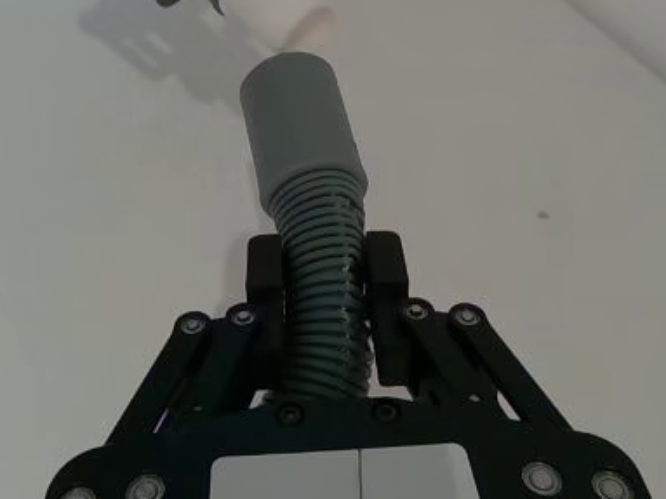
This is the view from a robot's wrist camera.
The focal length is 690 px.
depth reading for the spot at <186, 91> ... 309mm
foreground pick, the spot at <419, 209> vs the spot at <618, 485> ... the spot at <618, 485>
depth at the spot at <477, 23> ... 365mm
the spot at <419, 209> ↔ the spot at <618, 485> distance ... 210mm
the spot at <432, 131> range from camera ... 327mm
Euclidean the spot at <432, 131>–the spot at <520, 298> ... 89mm
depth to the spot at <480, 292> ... 292mm
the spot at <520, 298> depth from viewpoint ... 295mm
